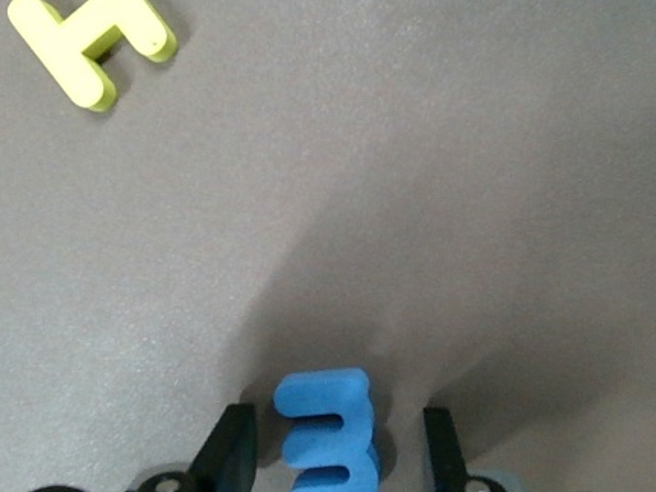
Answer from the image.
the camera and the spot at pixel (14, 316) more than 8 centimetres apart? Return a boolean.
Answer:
True
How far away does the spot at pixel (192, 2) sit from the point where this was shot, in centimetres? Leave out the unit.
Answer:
14.8
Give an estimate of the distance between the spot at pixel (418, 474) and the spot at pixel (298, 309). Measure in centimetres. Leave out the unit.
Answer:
5.4
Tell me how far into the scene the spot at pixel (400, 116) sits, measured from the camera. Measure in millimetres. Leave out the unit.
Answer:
145
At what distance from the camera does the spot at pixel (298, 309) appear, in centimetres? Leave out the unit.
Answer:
15.4
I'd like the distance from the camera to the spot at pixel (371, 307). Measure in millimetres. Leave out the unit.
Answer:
152
